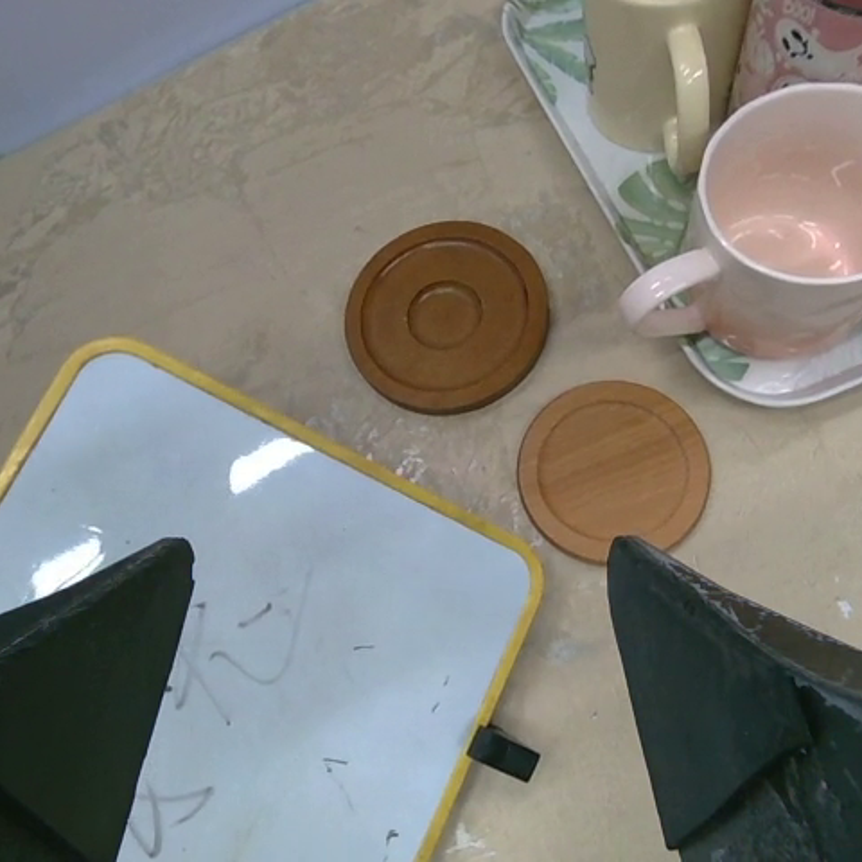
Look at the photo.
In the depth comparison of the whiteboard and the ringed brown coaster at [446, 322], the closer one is the whiteboard.
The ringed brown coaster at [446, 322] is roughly 10.8 cm across.
